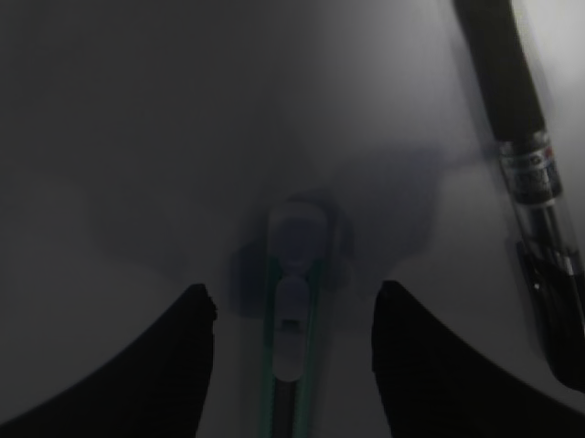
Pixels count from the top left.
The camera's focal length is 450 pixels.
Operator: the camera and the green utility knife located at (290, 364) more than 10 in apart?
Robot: No
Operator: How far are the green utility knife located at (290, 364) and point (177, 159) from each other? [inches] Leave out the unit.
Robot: 2.5
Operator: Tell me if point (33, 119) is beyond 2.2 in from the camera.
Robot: Yes
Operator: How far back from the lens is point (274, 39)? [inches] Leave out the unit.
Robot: 4.3
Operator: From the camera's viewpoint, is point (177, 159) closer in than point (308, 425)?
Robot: Yes
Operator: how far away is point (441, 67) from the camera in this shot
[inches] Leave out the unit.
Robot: 4.4
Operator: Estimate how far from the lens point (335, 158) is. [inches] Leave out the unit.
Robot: 4.7
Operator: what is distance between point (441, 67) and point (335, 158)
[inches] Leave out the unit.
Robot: 1.3
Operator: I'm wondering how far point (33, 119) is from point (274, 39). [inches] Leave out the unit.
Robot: 2.5
